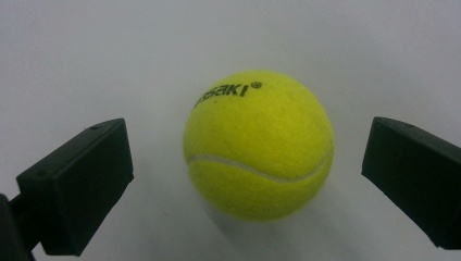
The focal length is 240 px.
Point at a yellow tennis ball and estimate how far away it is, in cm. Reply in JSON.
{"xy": [259, 146], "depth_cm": 8.0}
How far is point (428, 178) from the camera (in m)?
0.065
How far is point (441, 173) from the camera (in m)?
0.062
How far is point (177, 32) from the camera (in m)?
0.160
